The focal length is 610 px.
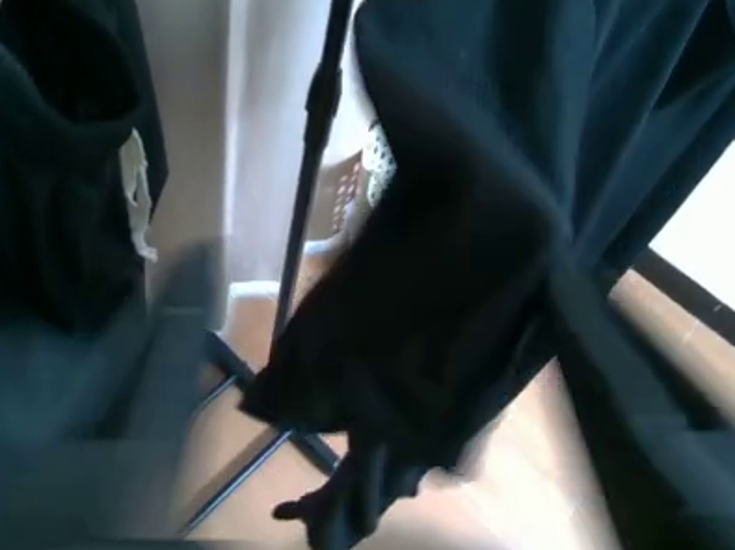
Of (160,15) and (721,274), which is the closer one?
(160,15)

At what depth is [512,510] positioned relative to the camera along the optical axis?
1.253m

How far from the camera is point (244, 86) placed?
0.859m

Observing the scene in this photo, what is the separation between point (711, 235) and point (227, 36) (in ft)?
4.193

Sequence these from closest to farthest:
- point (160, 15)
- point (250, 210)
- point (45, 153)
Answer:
point (45, 153)
point (160, 15)
point (250, 210)

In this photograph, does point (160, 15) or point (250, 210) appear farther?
point (250, 210)

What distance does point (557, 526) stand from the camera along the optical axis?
125.1cm

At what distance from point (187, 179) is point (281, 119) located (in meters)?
0.202

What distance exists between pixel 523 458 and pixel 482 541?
0.702ft

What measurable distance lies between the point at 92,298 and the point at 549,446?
118.8cm

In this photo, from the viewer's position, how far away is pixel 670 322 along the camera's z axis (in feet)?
5.296

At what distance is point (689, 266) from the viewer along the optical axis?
1.580m

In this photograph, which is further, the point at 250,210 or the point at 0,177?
the point at 250,210

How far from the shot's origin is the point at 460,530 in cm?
120.7

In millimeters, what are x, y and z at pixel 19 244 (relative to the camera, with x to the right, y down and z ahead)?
(-169, -15, 282)

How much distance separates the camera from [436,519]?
1.210 metres

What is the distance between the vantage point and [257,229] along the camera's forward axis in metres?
1.196

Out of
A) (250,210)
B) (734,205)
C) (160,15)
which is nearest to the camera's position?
(160,15)

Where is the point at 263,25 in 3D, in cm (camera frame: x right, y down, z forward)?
(-13.8, -32.9, 78.7)

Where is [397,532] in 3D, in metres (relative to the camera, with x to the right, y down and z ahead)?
(0.056, 0.504, 1.179)

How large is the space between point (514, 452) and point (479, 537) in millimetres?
210

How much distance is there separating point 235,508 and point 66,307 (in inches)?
35.95

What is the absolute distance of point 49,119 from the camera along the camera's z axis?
23.3cm
